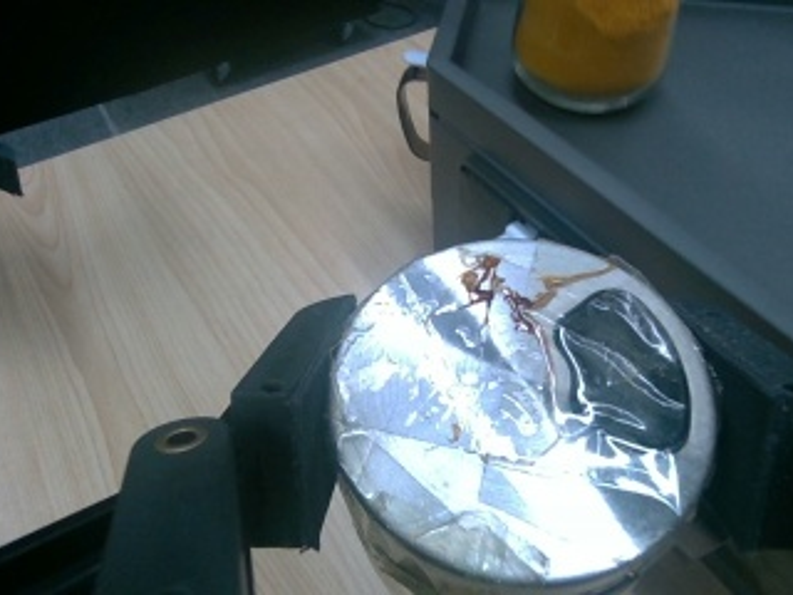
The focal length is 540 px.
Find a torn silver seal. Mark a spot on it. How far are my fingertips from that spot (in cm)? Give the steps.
Where the fingertips would meet: pixel (500, 329), depth ≈ 11.2 cm
Torn silver seal: pixel (516, 410), depth ≈ 7.1 cm
Forward = object depth − fingertip depth = 7.1 − 11.2 = -4.1 cm
Right of the fingertips ≈ -0.1 cm
Down from the fingertips ≈ 0.8 cm
Distance = √(forward² + right² + down²) = √((-4.1)² + (-0.1)² + 0.8²) = 4.2 cm
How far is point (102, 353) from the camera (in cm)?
29.3
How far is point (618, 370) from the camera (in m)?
0.074
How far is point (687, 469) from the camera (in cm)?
6.8
